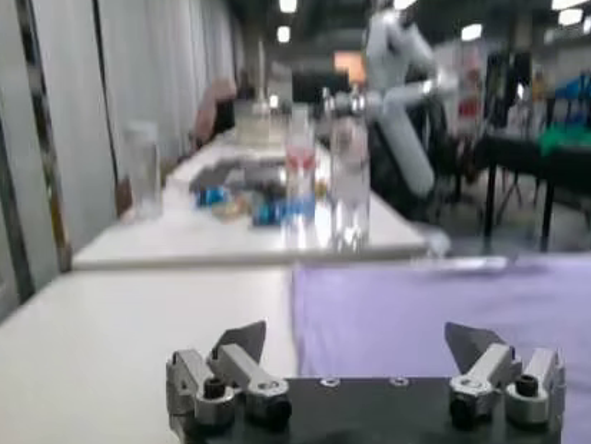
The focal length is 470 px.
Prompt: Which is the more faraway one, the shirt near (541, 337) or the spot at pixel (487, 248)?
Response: The spot at pixel (487, 248).

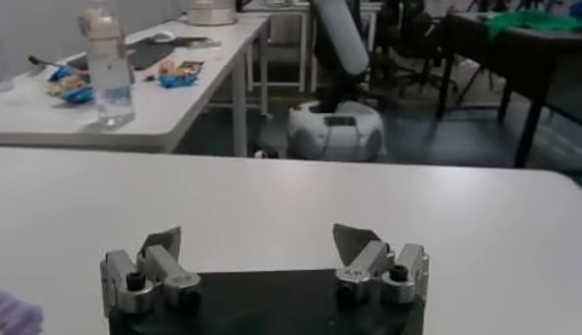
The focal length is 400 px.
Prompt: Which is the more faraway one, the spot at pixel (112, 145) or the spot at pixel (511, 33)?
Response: The spot at pixel (511, 33).

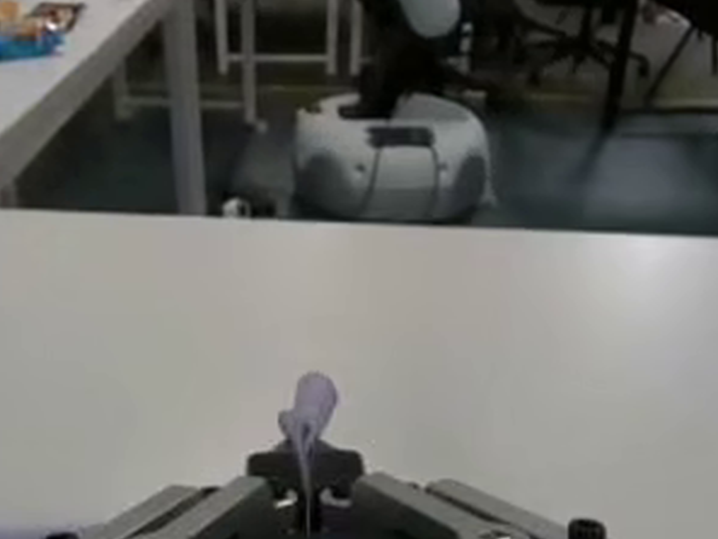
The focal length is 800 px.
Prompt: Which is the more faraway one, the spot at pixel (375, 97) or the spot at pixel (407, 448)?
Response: The spot at pixel (375, 97).

